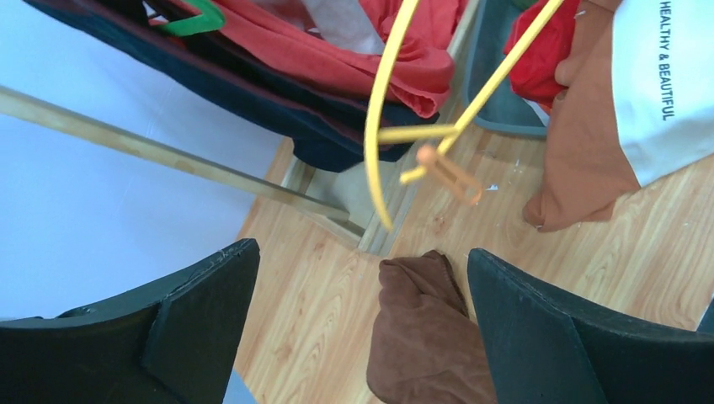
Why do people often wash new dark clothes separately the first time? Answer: The dye may run onto other clothes
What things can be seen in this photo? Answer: Clothes, hangers, a wooden rack, a bin, cloths on the floor, a printed bag or cloth, and gripper fingers
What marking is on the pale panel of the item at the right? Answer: It has the words "HEALTHY & BEAUTIFUL" printed on it in dark capital letters.
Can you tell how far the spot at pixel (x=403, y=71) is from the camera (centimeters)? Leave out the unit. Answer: 37.0
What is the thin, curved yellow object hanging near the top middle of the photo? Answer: It looks like a yellow clothes hanger with a clip on it.
